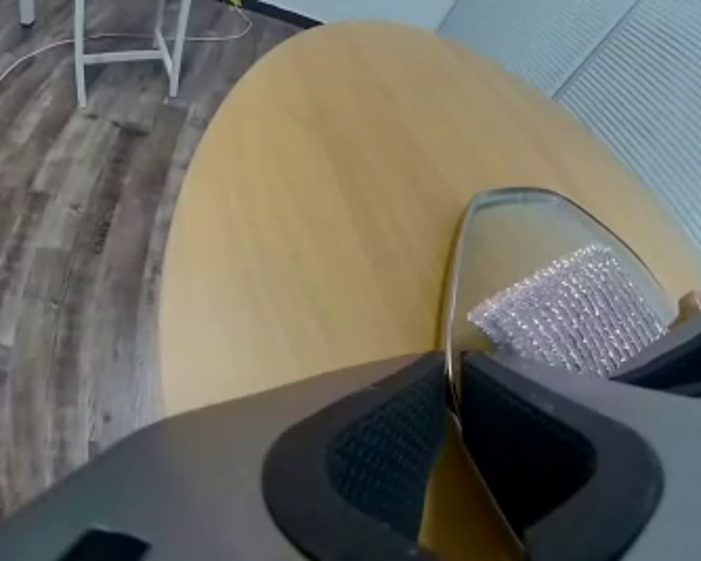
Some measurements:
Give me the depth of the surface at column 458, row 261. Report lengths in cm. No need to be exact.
It's 15cm away.
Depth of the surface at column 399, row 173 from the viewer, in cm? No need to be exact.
Approximately 18cm.
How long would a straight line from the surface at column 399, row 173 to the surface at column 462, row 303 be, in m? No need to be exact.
approx 0.09m
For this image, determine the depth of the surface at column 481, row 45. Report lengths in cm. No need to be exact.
About 117cm.
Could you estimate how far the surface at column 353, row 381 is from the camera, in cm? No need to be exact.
Around 10cm.
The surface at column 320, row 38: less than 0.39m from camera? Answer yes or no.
Yes
